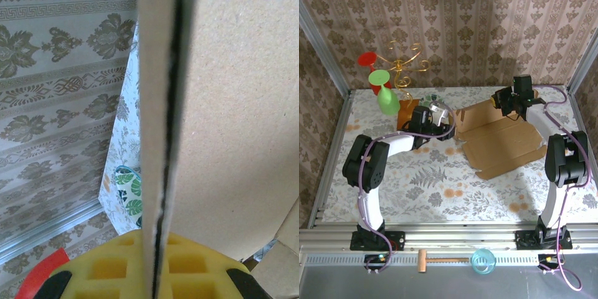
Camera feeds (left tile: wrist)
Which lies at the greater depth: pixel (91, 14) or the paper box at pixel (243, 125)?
pixel (91, 14)
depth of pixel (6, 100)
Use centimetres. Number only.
31.7
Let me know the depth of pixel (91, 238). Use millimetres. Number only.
802
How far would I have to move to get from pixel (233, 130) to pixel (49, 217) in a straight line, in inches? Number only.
29.6
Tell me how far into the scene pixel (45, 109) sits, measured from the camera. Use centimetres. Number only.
37.0
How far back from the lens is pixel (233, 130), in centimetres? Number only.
11.6
